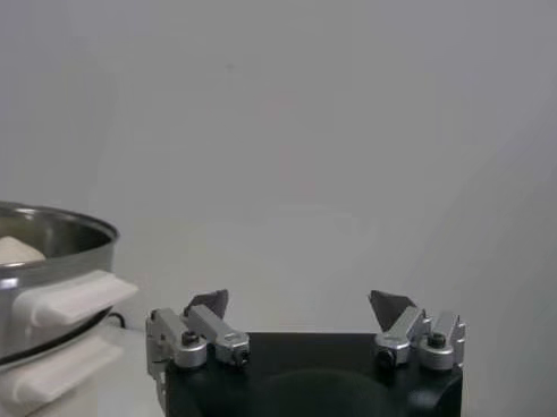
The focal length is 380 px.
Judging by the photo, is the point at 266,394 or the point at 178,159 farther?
the point at 178,159

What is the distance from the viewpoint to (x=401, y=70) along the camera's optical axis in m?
0.513

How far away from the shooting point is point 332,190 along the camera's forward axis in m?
0.551

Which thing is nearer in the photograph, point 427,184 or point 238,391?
point 238,391

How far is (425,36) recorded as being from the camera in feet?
1.648

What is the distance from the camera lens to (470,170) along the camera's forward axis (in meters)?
0.502

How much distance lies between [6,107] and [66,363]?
60.9 cm

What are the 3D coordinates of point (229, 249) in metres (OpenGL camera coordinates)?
(-0.077, -0.066, -0.599)

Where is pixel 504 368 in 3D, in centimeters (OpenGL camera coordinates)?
(31.8, -22.5, -51.8)

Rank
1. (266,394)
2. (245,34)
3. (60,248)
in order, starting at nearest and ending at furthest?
1. (266,394)
2. (60,248)
3. (245,34)

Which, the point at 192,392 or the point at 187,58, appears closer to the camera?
the point at 192,392

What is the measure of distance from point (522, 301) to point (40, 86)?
853mm

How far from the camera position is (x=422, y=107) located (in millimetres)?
510

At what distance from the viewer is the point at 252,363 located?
144 mm

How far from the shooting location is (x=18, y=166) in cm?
69.7

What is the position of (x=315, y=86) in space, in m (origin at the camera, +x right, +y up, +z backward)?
(0.054, 0.176, -0.546)

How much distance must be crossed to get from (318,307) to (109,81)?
0.515 m

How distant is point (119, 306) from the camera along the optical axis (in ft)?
2.133

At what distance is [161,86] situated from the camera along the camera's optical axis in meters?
0.625

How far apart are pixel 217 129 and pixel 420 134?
306 mm

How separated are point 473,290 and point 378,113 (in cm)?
28.0

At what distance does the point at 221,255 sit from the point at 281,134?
213 millimetres

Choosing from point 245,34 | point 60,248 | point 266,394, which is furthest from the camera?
point 245,34
